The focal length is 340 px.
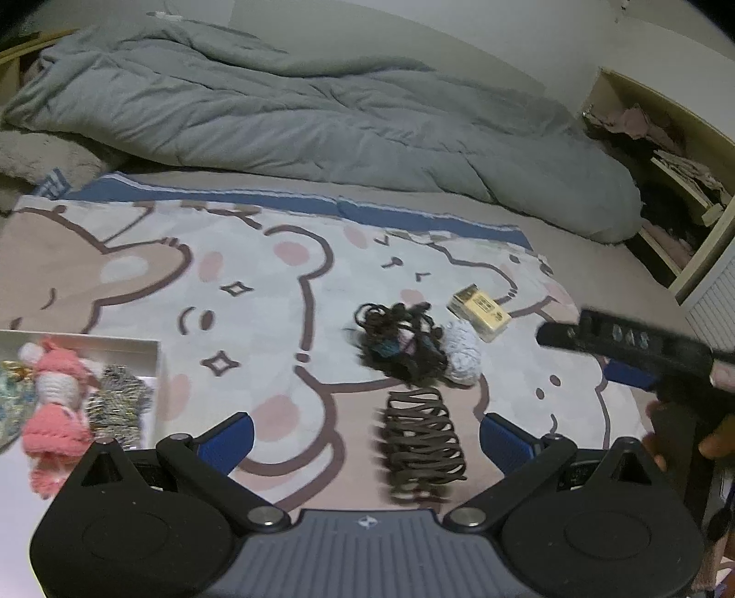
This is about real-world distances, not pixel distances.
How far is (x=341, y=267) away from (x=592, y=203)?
86.7 centimetres

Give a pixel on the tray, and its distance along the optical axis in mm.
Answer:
(138, 343), 239 mm

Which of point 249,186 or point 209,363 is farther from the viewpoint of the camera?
point 249,186

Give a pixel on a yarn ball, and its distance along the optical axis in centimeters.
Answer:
[464,352], 35.1 centimeters

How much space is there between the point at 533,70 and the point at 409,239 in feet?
3.617

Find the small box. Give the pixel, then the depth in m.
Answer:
(480,313), 0.418 m

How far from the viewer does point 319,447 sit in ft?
0.897

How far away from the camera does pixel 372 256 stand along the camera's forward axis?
0.460m

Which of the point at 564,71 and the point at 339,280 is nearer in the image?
the point at 339,280

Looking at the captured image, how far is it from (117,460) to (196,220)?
1.339ft

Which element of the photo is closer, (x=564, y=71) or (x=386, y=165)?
(x=386, y=165)

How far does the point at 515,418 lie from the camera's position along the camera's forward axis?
1.141 ft

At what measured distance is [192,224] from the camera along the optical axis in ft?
1.282

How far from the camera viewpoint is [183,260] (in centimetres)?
35.9

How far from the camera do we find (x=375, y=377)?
340mm

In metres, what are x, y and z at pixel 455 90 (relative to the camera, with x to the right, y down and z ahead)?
(0.255, -0.708, 0.784)

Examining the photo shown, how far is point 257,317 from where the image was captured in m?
0.342

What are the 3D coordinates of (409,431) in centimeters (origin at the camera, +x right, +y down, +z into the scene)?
(3.4, 7.8, 27.1)

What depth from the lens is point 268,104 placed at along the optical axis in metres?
0.547

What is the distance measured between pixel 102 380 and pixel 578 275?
831 millimetres
